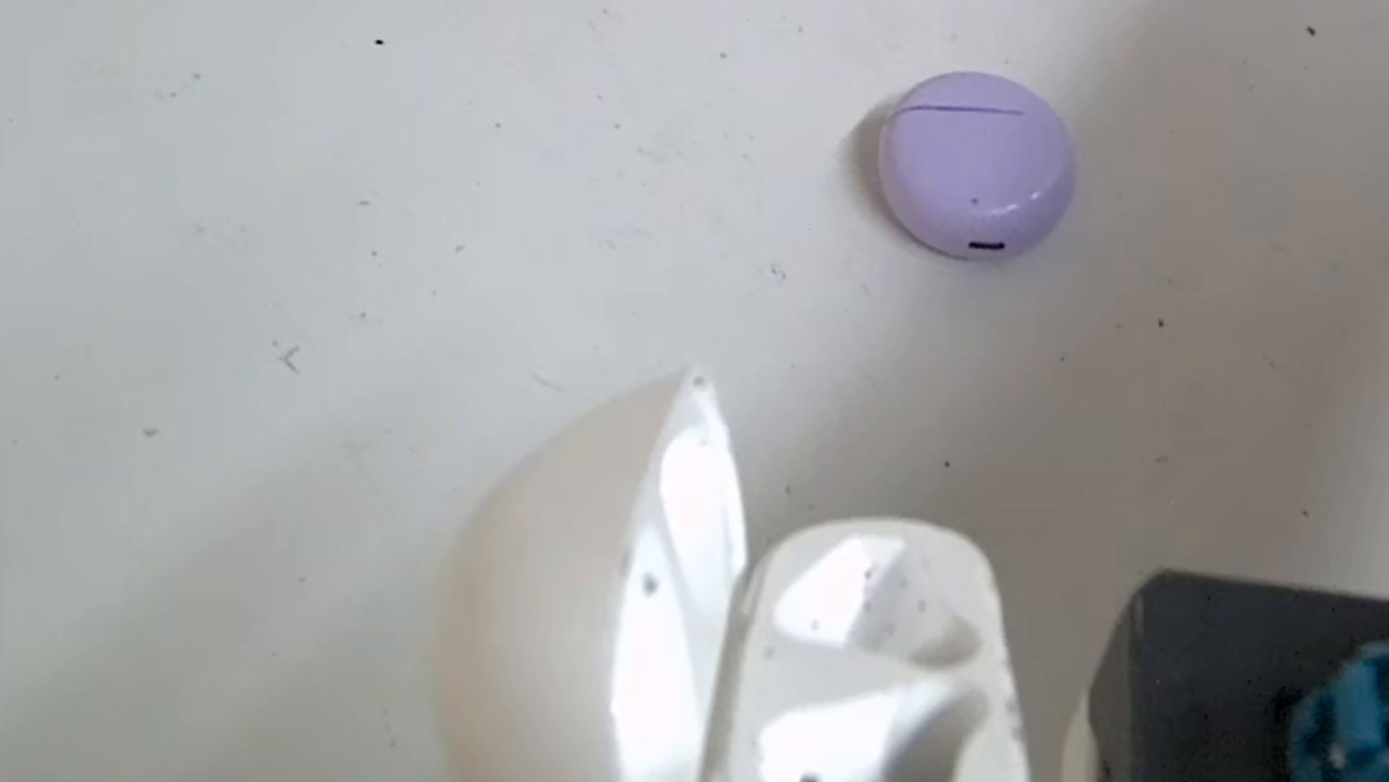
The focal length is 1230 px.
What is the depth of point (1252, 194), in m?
0.328
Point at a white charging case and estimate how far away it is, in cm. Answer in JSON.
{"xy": [764, 733], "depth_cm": 7.8}
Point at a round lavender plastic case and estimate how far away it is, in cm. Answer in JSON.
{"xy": [971, 139], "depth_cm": 30.0}
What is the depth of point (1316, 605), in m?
0.114
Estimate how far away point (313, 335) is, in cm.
26.9
